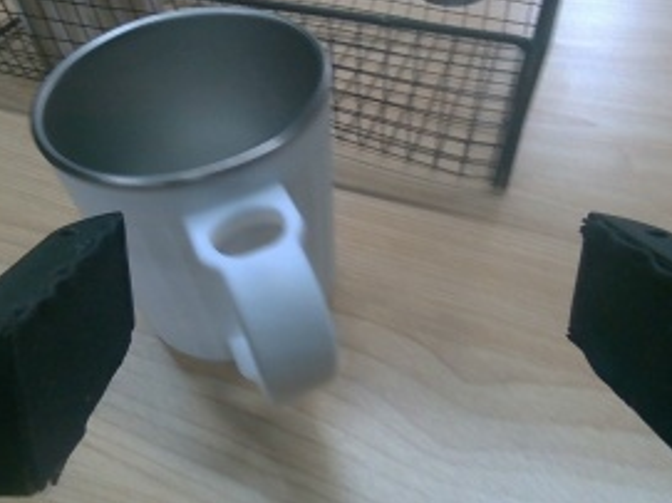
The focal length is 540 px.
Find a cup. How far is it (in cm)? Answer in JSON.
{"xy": [182, 107], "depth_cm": 20.3}
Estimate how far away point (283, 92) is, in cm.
18.7
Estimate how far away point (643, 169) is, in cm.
25.4
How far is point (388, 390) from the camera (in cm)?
19.4
